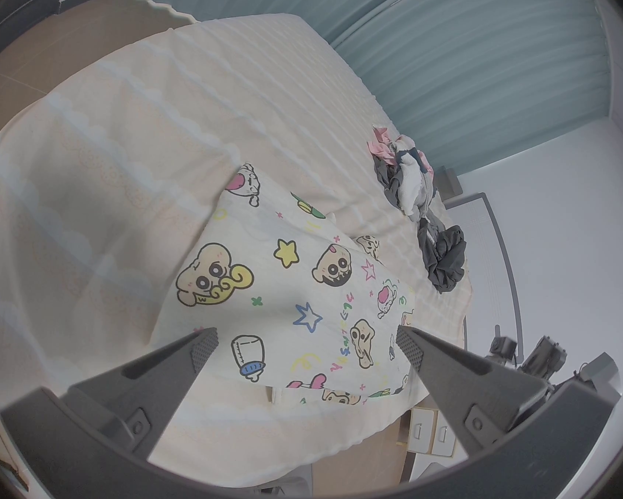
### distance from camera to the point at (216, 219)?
130 millimetres

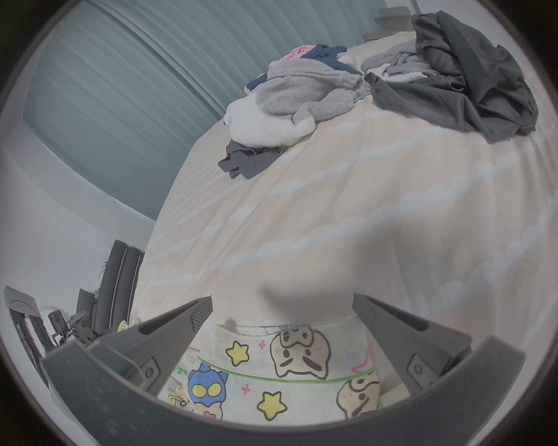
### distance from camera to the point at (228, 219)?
221 millimetres

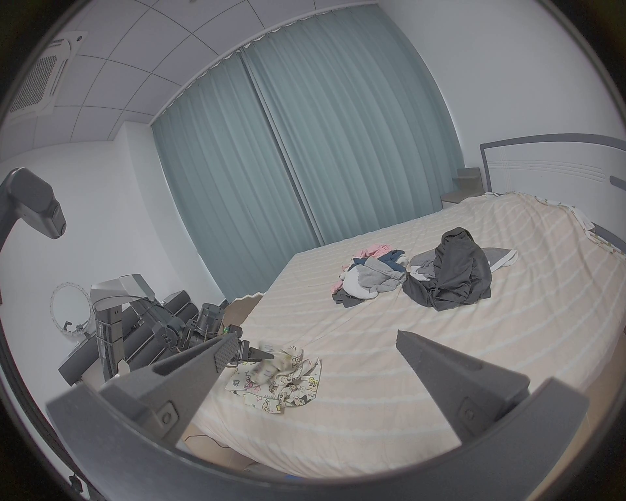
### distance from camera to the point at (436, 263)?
546 millimetres

